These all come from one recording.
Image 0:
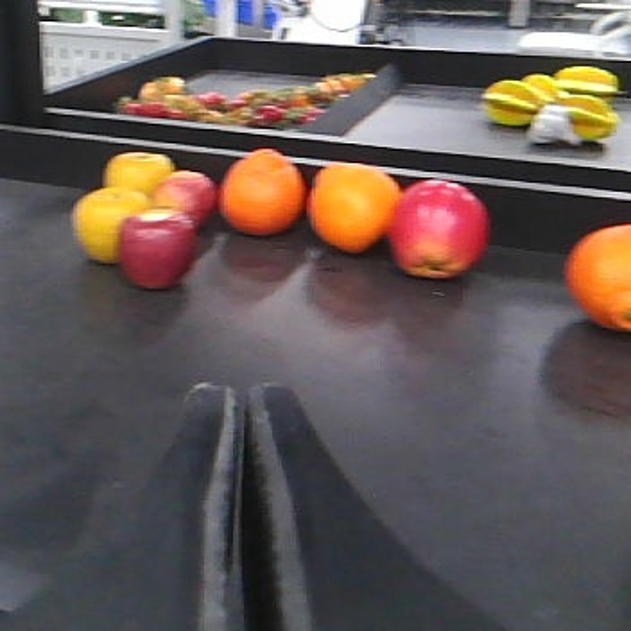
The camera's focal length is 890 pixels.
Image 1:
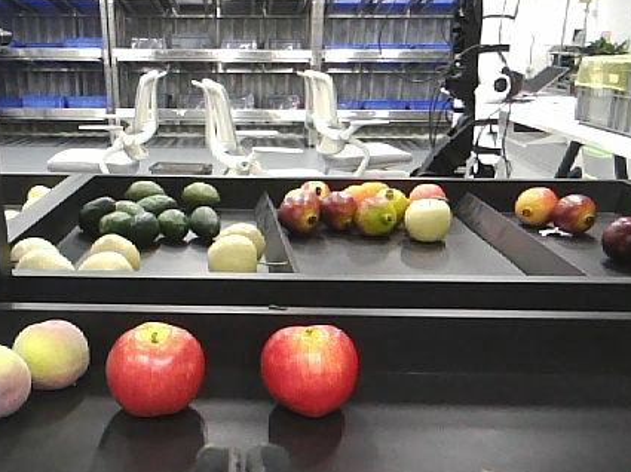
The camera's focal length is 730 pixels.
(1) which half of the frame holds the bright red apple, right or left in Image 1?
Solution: right
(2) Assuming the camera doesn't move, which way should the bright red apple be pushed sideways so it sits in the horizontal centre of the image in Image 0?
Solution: left
